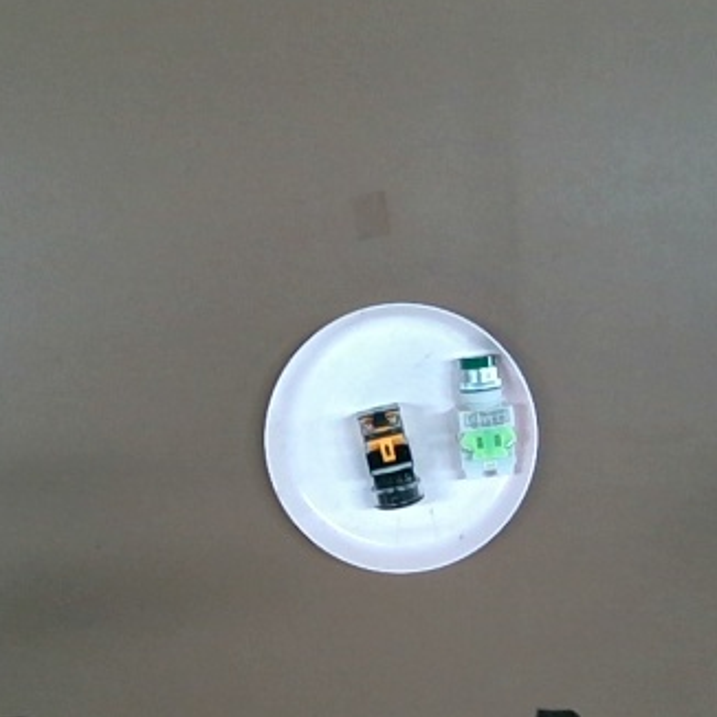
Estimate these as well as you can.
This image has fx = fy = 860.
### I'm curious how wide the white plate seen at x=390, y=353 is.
Approx. 18.5 cm.

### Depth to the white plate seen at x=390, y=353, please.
Approx. 58.5 cm.

